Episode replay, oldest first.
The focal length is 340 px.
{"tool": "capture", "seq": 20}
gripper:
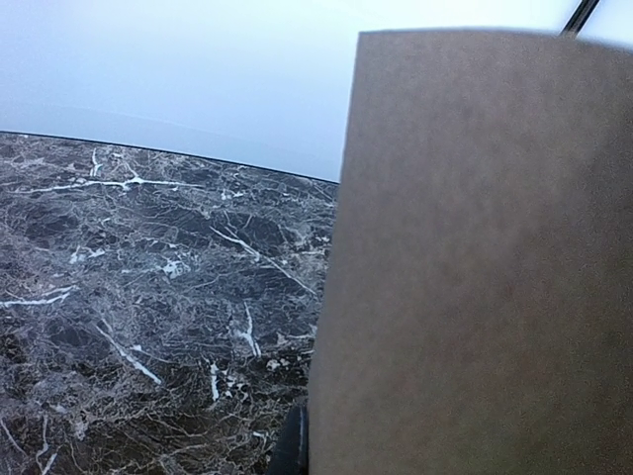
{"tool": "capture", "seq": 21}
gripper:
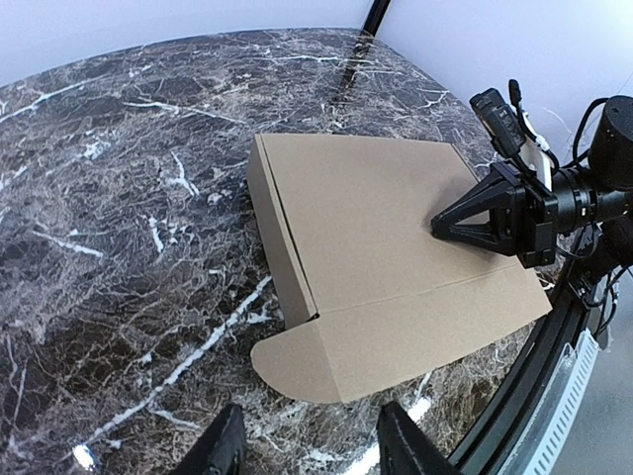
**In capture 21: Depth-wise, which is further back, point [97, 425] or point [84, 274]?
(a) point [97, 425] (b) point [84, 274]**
(b)

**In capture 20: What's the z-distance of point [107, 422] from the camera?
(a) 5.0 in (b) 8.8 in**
(b)

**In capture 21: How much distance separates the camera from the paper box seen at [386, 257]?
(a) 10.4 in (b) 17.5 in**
(a)

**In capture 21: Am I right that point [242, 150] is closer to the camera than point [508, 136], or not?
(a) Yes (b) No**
(b)

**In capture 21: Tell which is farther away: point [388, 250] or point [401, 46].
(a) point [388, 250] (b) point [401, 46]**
(b)

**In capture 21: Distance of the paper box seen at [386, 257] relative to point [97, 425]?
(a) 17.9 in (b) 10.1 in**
(b)

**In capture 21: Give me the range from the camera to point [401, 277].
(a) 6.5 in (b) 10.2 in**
(b)

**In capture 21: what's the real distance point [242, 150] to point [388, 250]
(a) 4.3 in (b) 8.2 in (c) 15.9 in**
(b)

